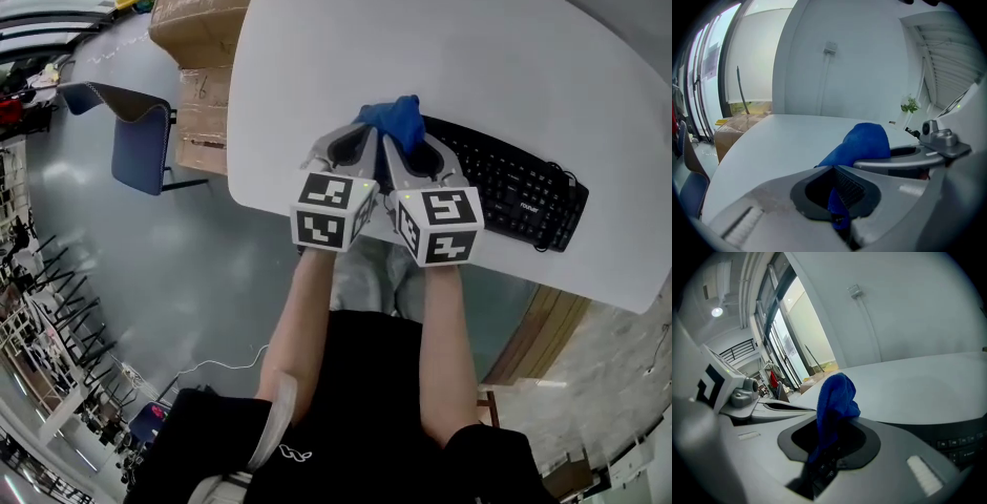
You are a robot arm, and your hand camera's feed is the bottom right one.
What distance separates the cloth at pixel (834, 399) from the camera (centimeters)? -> 7.7 cm
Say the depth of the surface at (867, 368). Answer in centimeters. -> 38.3 cm
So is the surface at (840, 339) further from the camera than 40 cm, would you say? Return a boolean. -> true
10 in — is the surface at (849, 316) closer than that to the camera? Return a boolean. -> false
